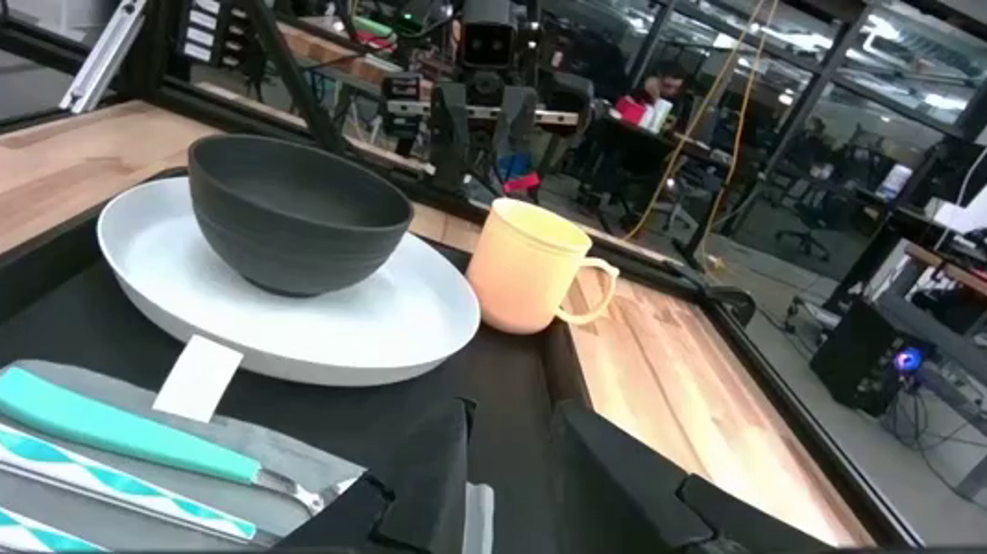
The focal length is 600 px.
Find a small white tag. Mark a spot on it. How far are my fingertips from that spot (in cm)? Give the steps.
Where the fingertips would meet: pixel (521, 434), depth ≈ 10.9 cm
Small white tag: pixel (200, 377), depth ≈ 28.7 cm
Ahead = object depth - fingertip depth = 28.7 - 10.9 = 17.8 cm
Right of the fingertips ≈ -13.6 cm
Down from the fingertips ≈ 0.4 cm
Straight-line distance = √(ahead² + right² + down²) = √(17.8² + (-13.6)² + 0.4²) = 22.4 cm
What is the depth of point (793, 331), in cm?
406.1
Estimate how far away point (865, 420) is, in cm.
335.5
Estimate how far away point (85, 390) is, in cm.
28.1
